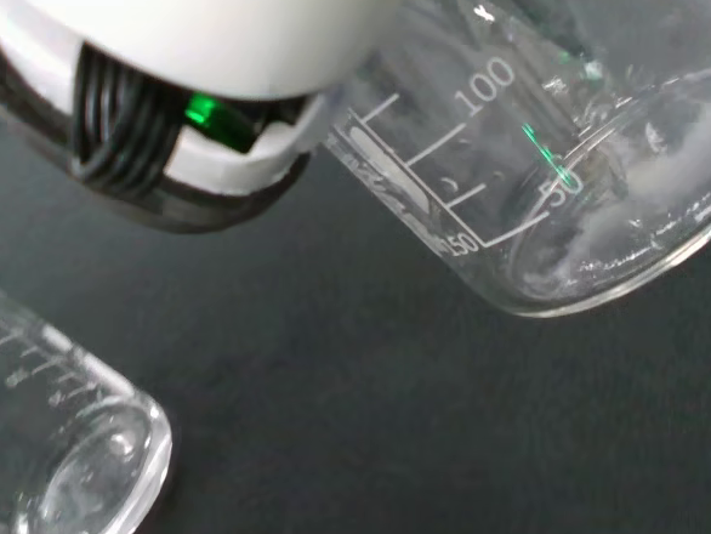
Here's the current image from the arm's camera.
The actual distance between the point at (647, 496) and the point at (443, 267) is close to ten centimetres.
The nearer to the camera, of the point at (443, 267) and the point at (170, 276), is the point at (443, 267).
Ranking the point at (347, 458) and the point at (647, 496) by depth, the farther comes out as the point at (347, 458).
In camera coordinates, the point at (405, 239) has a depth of twenty-seven centimetres.
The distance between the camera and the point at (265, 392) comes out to twenty-five centimetres.
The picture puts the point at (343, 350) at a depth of twenty-five centimetres.
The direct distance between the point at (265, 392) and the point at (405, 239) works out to seven centimetres.
